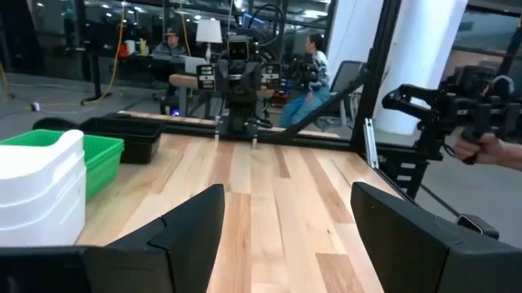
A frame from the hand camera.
[INFO] distance, fingertips to the white basket @ (53, 230): 11.6in
